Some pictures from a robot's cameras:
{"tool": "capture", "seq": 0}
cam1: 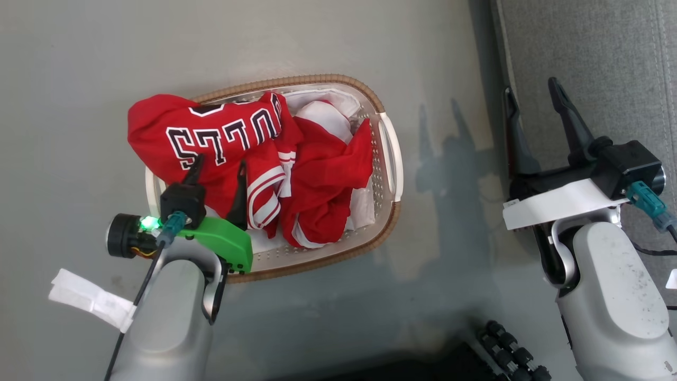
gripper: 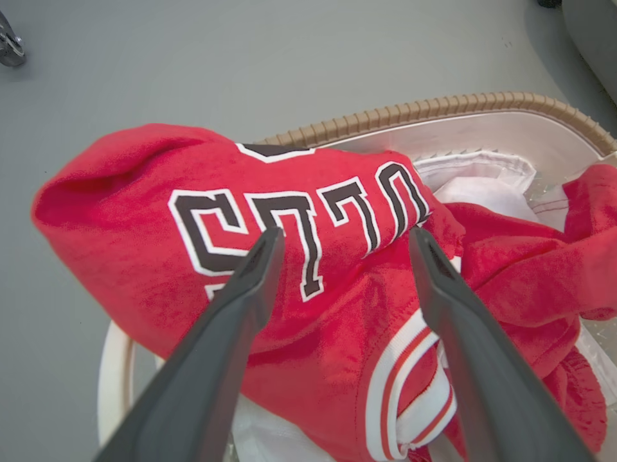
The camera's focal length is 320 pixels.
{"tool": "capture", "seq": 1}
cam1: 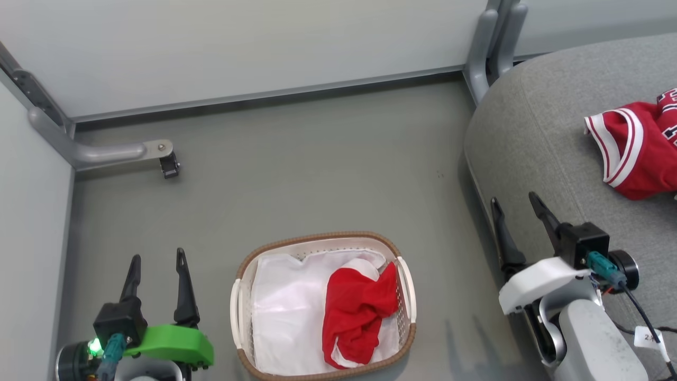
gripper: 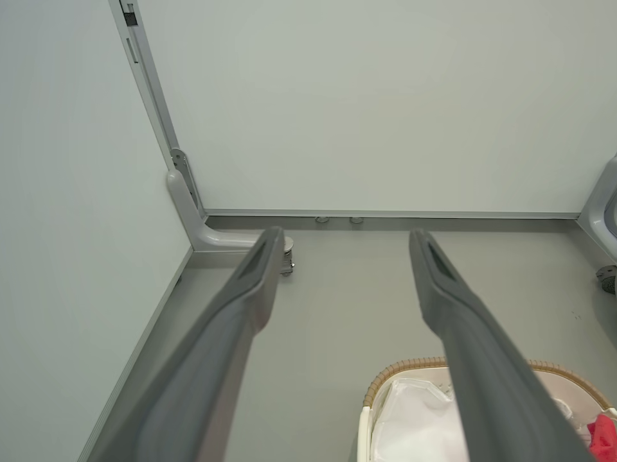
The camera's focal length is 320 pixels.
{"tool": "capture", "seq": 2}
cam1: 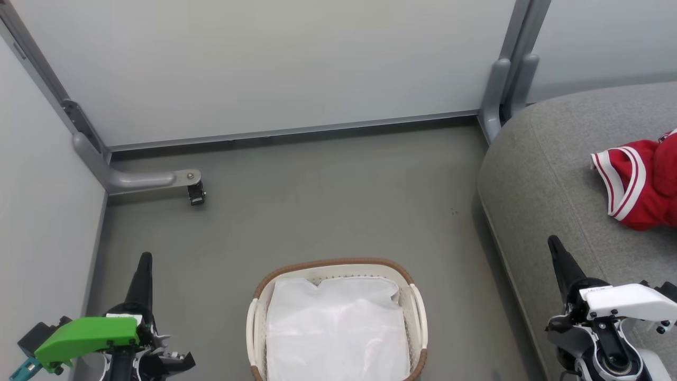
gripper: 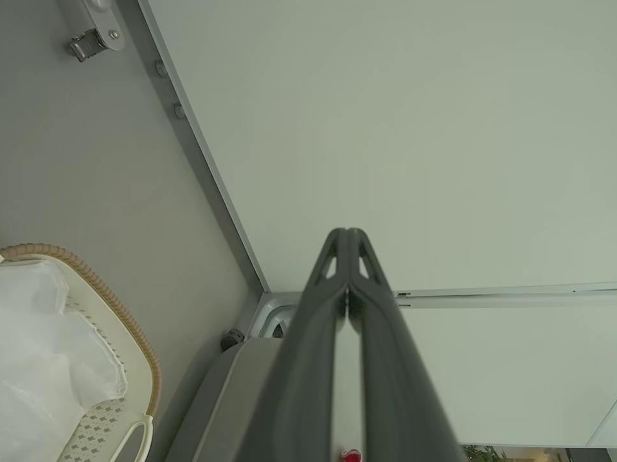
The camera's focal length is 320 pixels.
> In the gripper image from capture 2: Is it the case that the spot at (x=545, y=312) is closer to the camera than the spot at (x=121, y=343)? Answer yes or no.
No.
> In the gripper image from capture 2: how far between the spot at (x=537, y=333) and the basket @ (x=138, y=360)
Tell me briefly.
I'd say 1006 millimeters.
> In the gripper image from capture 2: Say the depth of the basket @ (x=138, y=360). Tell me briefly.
Maybe 454 millimeters.
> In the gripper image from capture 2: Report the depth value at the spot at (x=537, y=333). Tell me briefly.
About 864 millimeters from the camera.
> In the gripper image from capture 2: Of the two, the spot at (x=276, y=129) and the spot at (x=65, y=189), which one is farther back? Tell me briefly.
The spot at (x=276, y=129) is the farther one.
